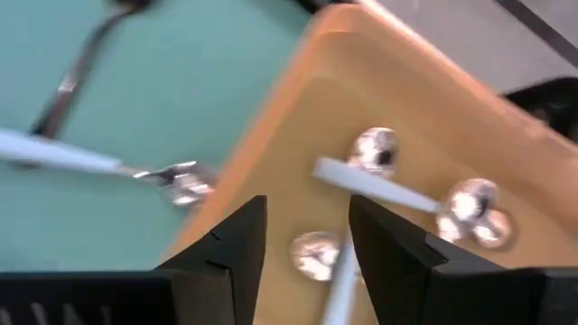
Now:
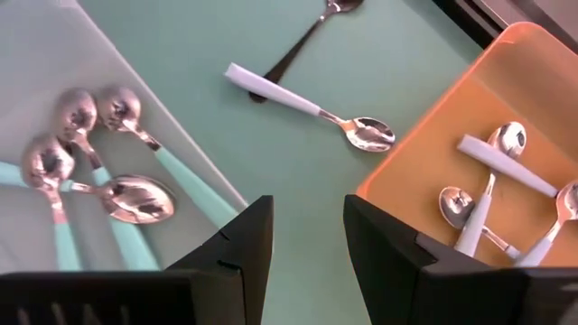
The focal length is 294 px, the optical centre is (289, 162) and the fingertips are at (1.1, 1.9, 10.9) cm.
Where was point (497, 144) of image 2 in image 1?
[361, 162]
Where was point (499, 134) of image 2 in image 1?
[363, 147]
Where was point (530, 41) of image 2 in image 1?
[364, 32]
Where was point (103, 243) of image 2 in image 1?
out of view
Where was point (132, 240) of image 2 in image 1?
out of view
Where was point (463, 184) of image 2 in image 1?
[326, 225]
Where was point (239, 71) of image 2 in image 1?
out of view
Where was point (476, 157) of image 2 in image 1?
[337, 184]
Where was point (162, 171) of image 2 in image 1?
out of view
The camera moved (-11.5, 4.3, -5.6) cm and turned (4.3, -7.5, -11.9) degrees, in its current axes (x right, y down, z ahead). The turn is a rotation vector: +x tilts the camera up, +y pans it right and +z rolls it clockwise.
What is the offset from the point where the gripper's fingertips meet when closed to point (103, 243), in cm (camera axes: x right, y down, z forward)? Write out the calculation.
Same point in image 1: out of view, so can't triangulate
Estimated depth ≈ 23.9 cm
Right of the camera ≈ -15.3 cm
Down from the camera ≈ 6.6 cm
Offset = (right, down, depth) - fingertips = (-15.3, 6.6, 23.9) - (1.1, 1.9, 10.9) = (-16.4, 4.7, 13.0) cm
Would closing now pinch that exact spot? no
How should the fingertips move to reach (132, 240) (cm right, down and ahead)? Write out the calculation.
Same point in image 1: out of view, so can't triangulate
Estimated depth ≈ 22.8 cm
Right of the camera = (x - centre x) × depth / focal length = (132 - 289) × 22.8 / 294 = -12.2 cm
Down from the camera = (y - centre y) × depth / focal length = (240 - 162) × 22.8 / 294 = 6.0 cm
Offset = (right, down, depth) - fingertips = (-12.2, 6.0, 22.8) - (1.1, 1.9, 10.9) = (-13.3, 4.1, 11.9) cm
Would closing now pinch that exact spot? no
